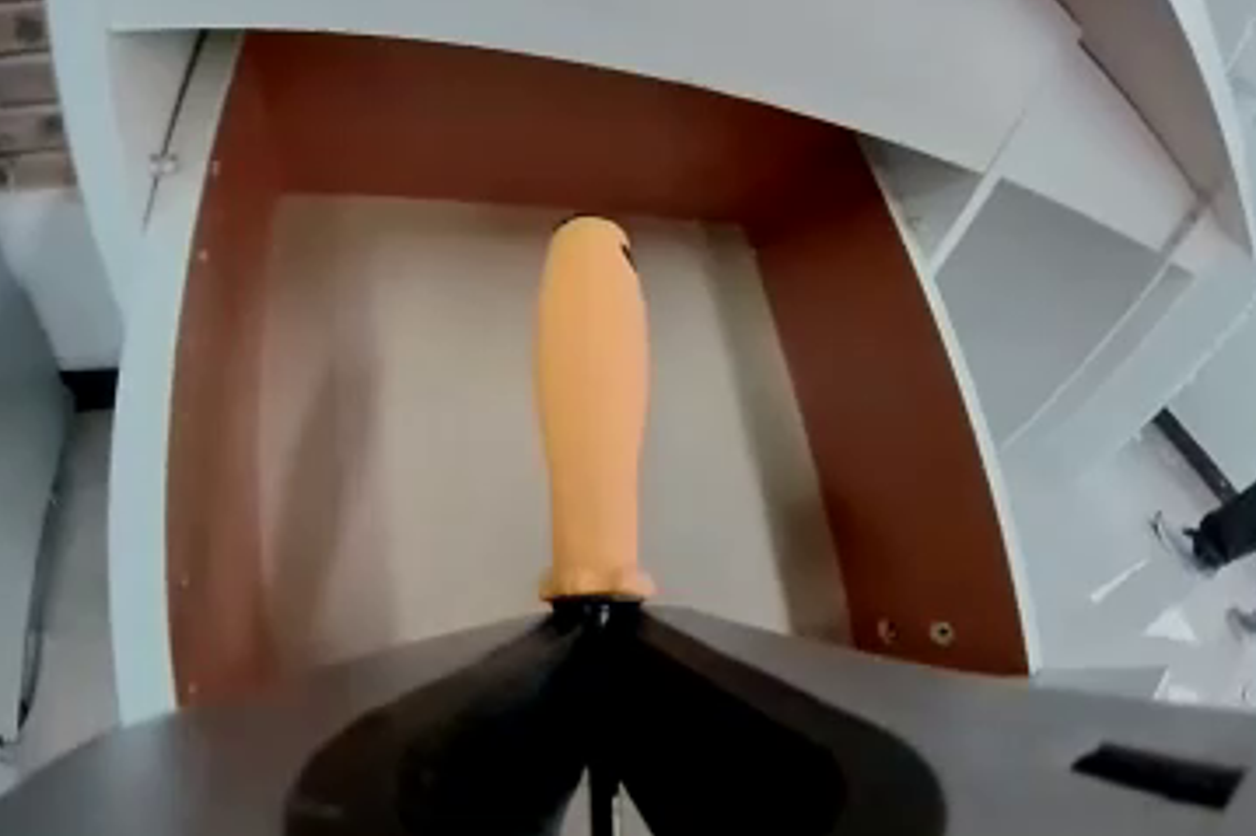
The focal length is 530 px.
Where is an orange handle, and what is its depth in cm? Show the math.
Pixel: (593, 341)
Endpoints: (590, 218), (596, 596)
Size in the image = sqrt((596 - 590)^2 + (596 - 218)^2) = 378 px
Actual size ≈ 8.5 cm
Depth = focal length * actual size / size in the image = 530 * 8.5 / 378 = 11.9 cm
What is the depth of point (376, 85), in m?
0.200
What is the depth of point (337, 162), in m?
0.235
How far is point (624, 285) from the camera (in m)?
0.121
